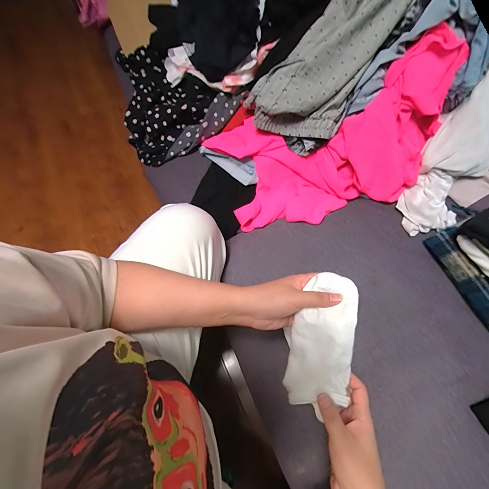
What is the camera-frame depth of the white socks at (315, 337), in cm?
35.7
